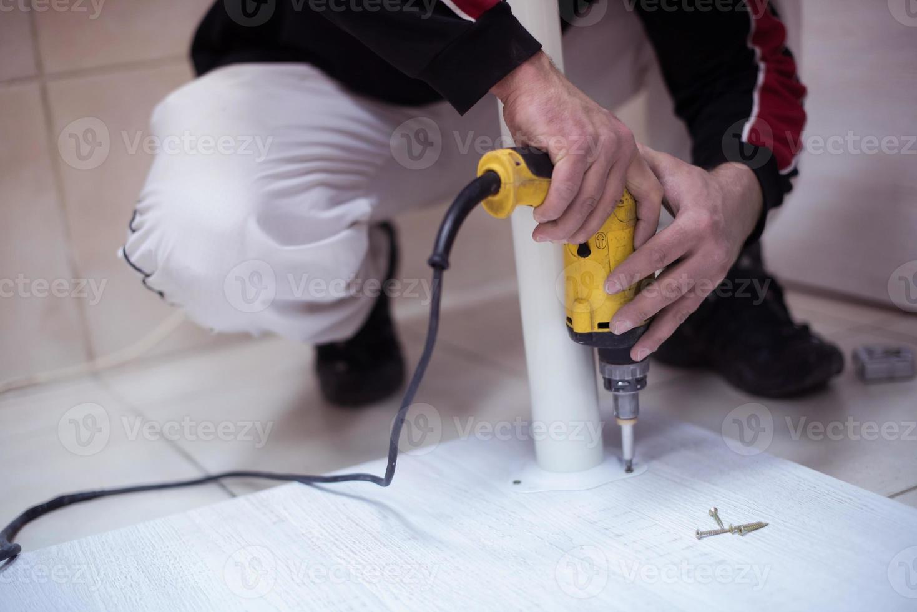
- How far away does the spot at [723, 154] sit from the point where this was shot in cm?
- Roughly 112.2 centimeters.
- How far away does the yellow power drill sit from the point where this was shot in cm?
- Roughly 99.8 centimeters.
- How far away does the spot at [339, 259] sit from the point where this was shot in cm?
- Roughly 119.5 centimeters.
- How far away does the black work boot located at [365, 353] sit from the point where this was shot in cm?
- Roughly 139.8 centimeters.
- How far away does the spot at [417, 11] sit from the point where this was shot in cm?
- Roughly 100.6 centimeters.
- How far away does the spot at [720, 484] sit from the point where this was shot in cm?
- Roughly 104.0 centimeters.
